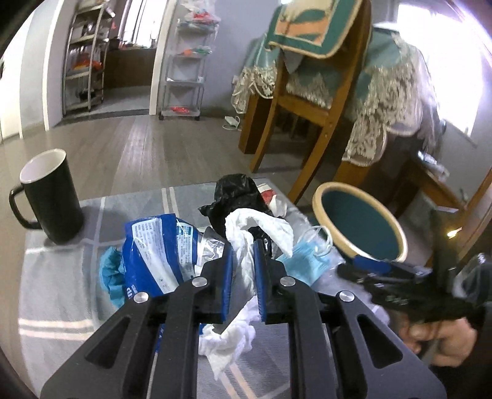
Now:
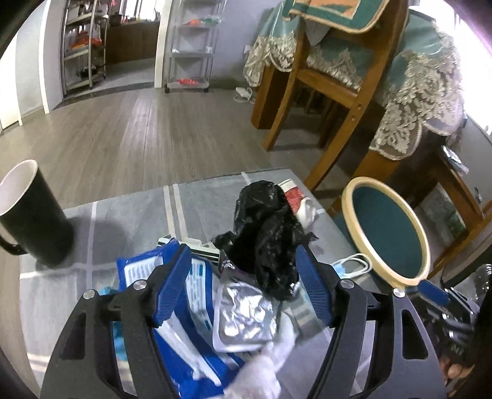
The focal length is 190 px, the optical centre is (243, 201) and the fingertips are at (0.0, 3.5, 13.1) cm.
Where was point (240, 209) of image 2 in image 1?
[219, 187]
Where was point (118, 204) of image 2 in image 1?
[123, 199]
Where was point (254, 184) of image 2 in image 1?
[231, 175]
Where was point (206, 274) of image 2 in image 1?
[193, 234]
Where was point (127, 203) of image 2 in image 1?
[131, 198]
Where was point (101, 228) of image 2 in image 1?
[108, 215]
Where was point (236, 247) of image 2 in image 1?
[216, 212]
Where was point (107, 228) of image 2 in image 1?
[114, 216]
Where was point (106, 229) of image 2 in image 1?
[112, 216]
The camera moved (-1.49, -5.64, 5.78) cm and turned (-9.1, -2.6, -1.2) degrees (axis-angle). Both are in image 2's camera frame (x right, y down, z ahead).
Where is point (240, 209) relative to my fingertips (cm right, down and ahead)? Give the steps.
Same point in image 1: (219, 187)
Lens distortion: small
With the camera's turn undone = (219, 187) rotated by (9.1, 2.6, 1.2) degrees = (228, 156)
Disparity in y = 156 - 209 = -53 px
Pixels from centre = 156 - 201 = -45 px
Depth = (focal length · move down - pixels from centre · move ahead) / disparity = (190 · (-5.64) - (-45) · 5.78) / (-53) = (-1071.6 - (-260.1)) / (-53) = -811.5 / (-53) = 15.3 cm
Right of the camera = (x - centre x) · depth / focal length = (240 - 243) · 15.3 / 190 = -0.2 cm
Down from the camera = (y - centre y) · depth / focal length = (209 - 201) · 15.3 / 190 = 0.6 cm
From the fingertips = (right, down, depth) - fingertips = (-0.2, 0.6, 15.3) - (0.0, 3.5, 13.1) = (-0.2, -2.9, 2.2) cm
Would the fingertips close on that exact spot? no
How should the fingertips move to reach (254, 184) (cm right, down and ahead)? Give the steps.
Same point in image 1: (231, 175)
Lens distortion: small
With the camera's turn undone = (231, 175) rotated by (9.1, 2.6, 1.2) degrees = (240, 143)
Disparity in y = 143 - 184 = -41 px
Pixels from centre = 143 - 201 = -58 px
Depth = (focal length · move down - pixels from centre · move ahead) / disparity = (190 · (-5.64) - (-58) · 5.78) / (-41) = (-1071.6 - (-335.24)) / (-41) = -736.36 / (-41) = 18.0 cm
Right of the camera = (x - centre x) · depth / focal length = (254 - 243) · 18.0 / 190 = 1.0 cm
Down from the camera = (y - centre y) · depth / focal length = (184 - 201) · 18.0 / 190 = -1.6 cm
From the fingertips = (right, down, depth) - fingertips = (1.0, -1.6, 18.0) - (0.0, 3.5, 13.1) = (1.0, -5.1, 4.9) cm
Would the fingertips close on that exact spot? no
